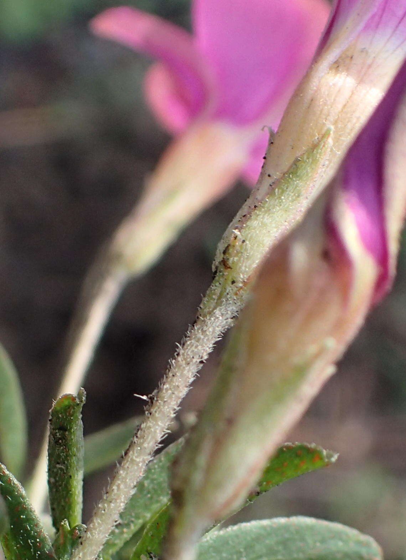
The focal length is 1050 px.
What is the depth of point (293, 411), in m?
0.038
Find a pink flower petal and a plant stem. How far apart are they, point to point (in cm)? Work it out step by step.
Pink flower petal: at (171, 56), depth ~ 7.0 cm
Plant stem: at (81, 351), depth ~ 6.2 cm
Difference across the image ~ 2.0 cm
Depth difference = 7.0 - 6.2 = 0.8 cm
Straight-line distance = sqrt(difference across the image**2 + depth difference**2) = sqrt(2.0**2 + 0.8**2) = 2.2 cm
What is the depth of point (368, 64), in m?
0.045
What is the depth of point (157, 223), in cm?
6.9
